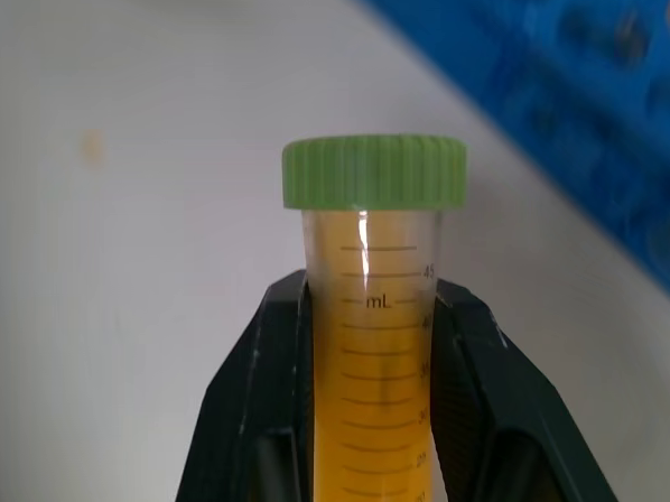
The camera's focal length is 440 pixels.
<question>what is distance between the point at 427,145 and the yellow test tube at 375,355</question>
<answer>3.7cm</answer>
<question>The point at 490,345 from the point at 332,350, distance?</question>
<answer>2.8cm</answer>
<question>Distance of the point at 427,145 from the lens?</question>
<answer>7.2cm</answer>
<question>what's the real distance the point at 371,342 to the point at 467,489</question>
<answer>2.7cm</answer>
<question>distance camera the yellow test tube at 375,355</question>
<answer>7.8cm</answer>
<question>Range to the point at 467,489?</question>
<answer>6.6cm</answer>
<question>Please give distance of the point at 500,480 from the point at 454,307.</question>
<answer>2.7cm</answer>
